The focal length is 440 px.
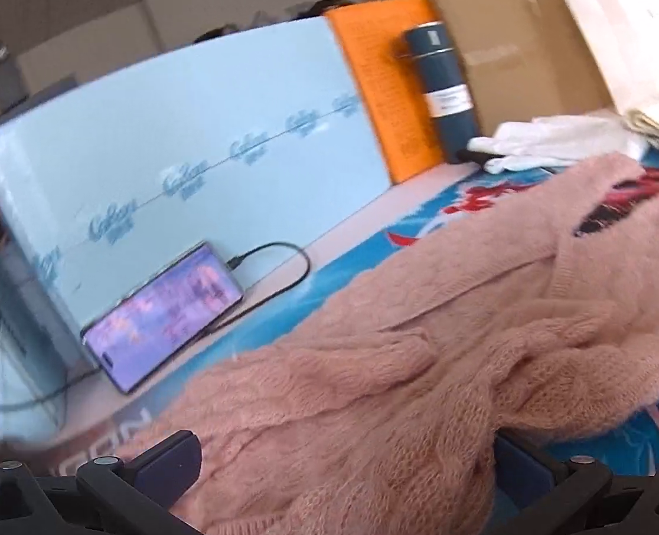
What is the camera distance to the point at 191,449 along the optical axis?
0.386 feet

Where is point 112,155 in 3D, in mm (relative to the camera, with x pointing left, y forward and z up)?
(203, 372, 111)

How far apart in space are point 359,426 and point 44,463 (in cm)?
26.9

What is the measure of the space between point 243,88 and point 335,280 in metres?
0.249

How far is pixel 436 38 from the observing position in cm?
56.1

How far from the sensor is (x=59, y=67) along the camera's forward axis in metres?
3.154

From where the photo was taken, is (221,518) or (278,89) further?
(278,89)

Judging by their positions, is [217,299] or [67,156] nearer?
[67,156]

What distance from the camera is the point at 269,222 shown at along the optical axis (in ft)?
1.609

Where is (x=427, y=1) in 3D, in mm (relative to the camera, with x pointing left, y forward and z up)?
(-156, 627, 450)

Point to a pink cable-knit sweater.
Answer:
(403, 334)

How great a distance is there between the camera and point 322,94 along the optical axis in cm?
54.5

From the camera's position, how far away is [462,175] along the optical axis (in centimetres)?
56.8

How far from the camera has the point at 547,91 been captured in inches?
26.84

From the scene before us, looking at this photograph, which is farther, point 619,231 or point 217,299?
point 217,299

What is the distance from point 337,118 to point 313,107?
4.1 cm

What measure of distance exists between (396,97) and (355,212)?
0.200 meters

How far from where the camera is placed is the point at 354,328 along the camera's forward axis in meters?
0.283
